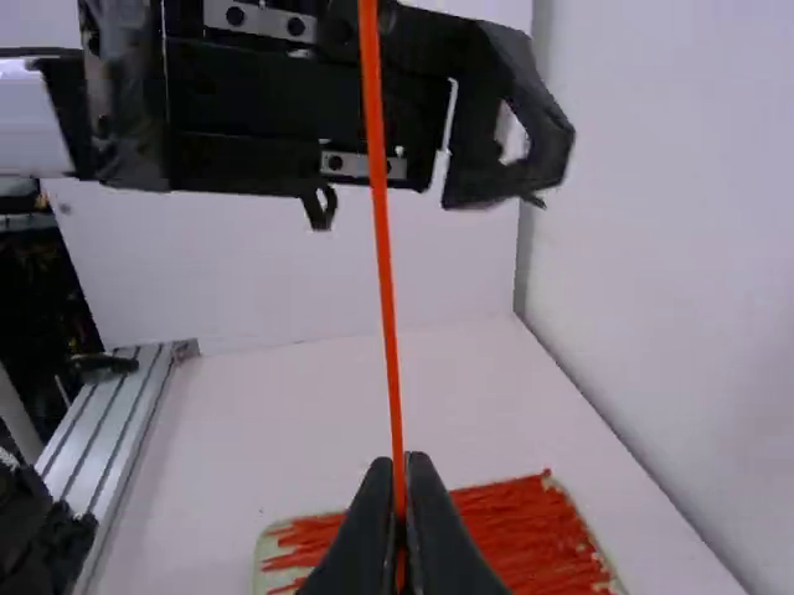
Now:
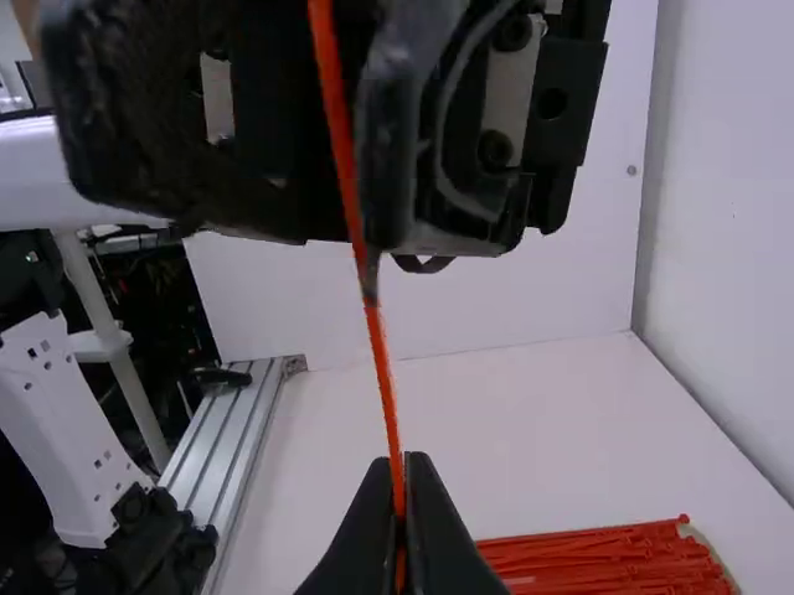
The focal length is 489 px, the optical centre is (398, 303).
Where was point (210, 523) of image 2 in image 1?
[89, 512]
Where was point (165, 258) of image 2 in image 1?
[38, 242]
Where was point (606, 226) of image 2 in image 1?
[489, 215]
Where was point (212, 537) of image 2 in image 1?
[91, 525]
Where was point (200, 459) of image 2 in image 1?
[79, 447]
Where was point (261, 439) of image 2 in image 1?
[148, 425]
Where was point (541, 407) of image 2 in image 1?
[430, 383]
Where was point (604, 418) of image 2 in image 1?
[486, 390]
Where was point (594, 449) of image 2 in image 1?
[476, 418]
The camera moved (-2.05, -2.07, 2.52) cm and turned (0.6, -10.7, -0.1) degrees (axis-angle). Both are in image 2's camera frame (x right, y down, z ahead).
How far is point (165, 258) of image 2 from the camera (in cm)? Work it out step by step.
In image 1: (38, 242)
Lens distortion: small
Without the rotation = (38, 242) rotated by (-0.6, 10.7, 0.1) degrees = (163, 253)
Parallax in y = 253 - 258 = -5 px, too small to triangulate
Depth by eye ~ 162.5 cm
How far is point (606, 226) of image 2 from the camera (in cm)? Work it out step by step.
In image 1: (489, 215)
Lens distortion: small
Without the rotation = (489, 215) rotated by (-0.6, 10.7, 0.1) degrees = (588, 216)
Parallax in x = 588 - 606 = -18 px
Pixels from centre = 588 - 398 = 190 px
Depth = (focal length * move right - pixels from centre * move ahead) / parallax = (489 * (-2.05) - 190 * 2.52) / (-18) = (-1002.45 - 478.8) / (-18) = -1481.25 / (-18) = 82.3 cm
